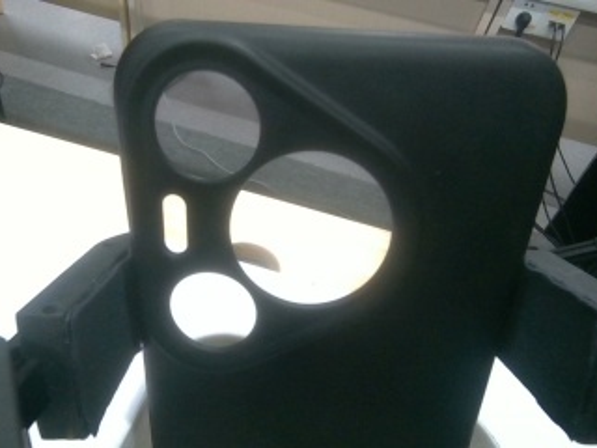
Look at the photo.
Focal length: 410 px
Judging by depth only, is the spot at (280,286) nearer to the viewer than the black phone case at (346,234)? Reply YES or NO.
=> YES
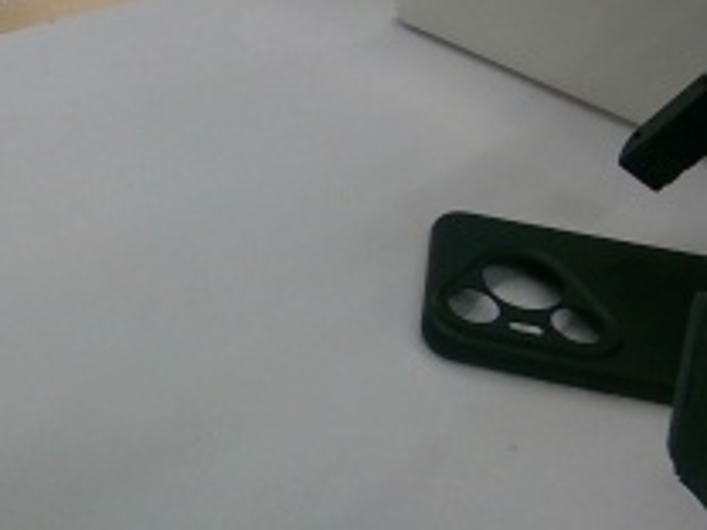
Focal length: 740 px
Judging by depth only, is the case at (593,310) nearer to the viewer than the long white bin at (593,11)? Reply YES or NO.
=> YES
